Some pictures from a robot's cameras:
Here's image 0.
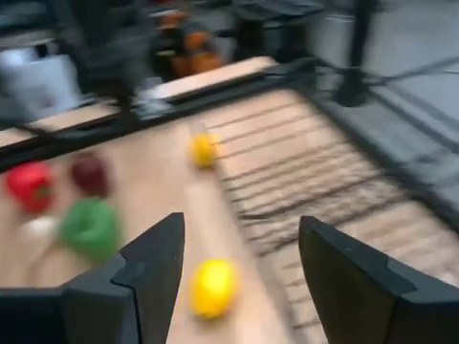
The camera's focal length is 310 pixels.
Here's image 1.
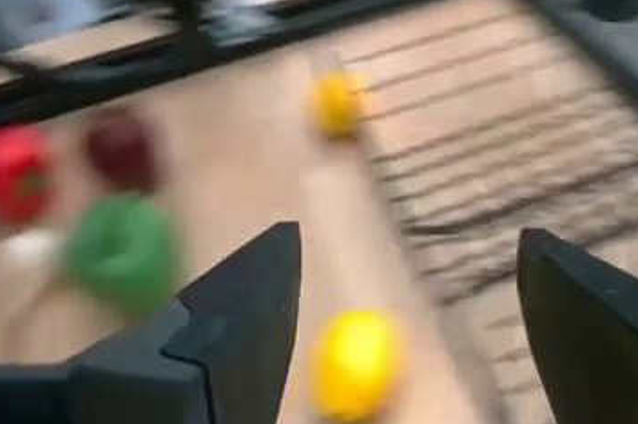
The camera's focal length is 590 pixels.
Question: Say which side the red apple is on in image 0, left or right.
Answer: left

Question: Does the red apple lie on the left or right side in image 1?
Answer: left

